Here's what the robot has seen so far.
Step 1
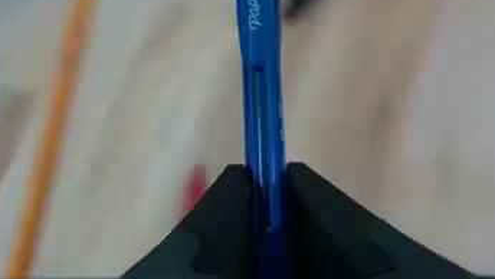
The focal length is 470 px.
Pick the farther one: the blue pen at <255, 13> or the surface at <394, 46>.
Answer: the surface at <394, 46>
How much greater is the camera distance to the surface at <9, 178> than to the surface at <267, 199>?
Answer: 5.2 inches
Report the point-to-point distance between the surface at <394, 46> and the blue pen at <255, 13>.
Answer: 4.7 inches
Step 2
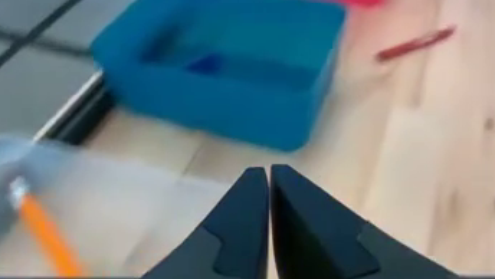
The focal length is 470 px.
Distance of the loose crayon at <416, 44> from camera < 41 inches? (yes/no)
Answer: yes
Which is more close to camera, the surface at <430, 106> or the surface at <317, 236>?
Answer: the surface at <317, 236>
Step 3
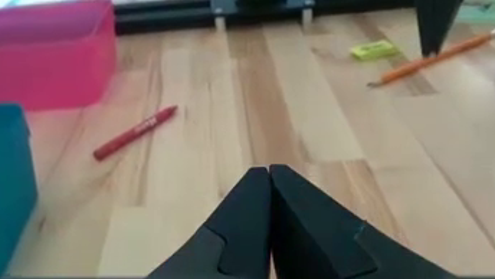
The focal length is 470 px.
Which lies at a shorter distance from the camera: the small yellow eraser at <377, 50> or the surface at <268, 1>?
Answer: the small yellow eraser at <377, 50>
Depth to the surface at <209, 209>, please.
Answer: 11.9 inches
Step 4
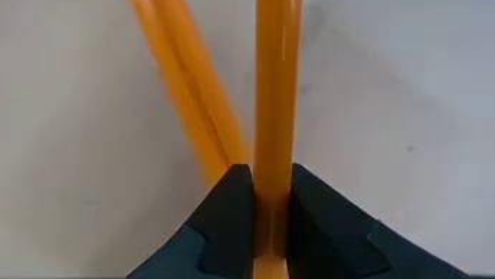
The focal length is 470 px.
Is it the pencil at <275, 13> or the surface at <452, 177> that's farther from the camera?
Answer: the surface at <452, 177>
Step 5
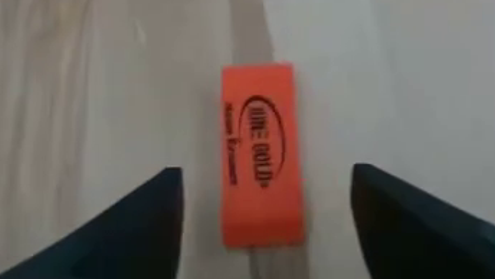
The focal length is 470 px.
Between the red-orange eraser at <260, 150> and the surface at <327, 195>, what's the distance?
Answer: 0.8 inches
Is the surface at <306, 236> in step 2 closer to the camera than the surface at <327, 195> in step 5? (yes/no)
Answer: yes
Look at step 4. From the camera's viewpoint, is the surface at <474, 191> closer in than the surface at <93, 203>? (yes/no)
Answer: no
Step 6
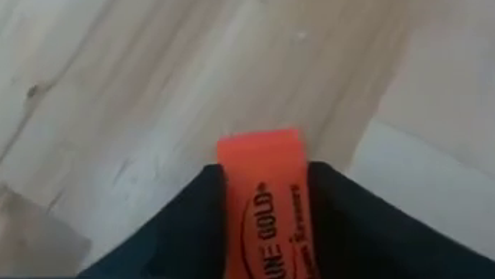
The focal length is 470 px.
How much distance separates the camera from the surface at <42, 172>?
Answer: 4.0 inches
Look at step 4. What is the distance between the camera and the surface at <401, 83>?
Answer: 6.3 inches
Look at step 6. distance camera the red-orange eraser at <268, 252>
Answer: 3.6 inches
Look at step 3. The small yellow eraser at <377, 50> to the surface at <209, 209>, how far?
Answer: 10.7 inches
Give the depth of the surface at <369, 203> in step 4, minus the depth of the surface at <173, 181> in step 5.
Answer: 2.4 inches
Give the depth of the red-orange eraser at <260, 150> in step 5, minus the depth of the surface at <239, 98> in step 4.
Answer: -0.9 inches
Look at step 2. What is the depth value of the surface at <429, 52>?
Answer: 17.2 inches
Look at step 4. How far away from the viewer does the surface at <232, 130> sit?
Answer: 5.4 inches
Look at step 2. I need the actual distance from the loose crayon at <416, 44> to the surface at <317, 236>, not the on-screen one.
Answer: 16.1 inches
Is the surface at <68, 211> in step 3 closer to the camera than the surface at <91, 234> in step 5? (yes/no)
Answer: no
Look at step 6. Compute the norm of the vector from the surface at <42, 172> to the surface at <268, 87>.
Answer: 2.1 inches
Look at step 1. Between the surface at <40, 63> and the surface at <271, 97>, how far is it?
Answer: 7.5 inches
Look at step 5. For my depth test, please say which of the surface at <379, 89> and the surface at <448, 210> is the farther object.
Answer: the surface at <379, 89>
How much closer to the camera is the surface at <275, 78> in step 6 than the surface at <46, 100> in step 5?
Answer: 1.2 inches
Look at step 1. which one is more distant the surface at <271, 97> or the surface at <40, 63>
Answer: the surface at <40, 63>
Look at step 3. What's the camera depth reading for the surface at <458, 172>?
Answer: 12.6 inches
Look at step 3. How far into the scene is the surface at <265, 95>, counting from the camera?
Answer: 16.6 inches
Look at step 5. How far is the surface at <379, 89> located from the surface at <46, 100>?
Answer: 3.8 inches
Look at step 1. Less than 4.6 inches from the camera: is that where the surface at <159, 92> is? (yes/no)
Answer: no
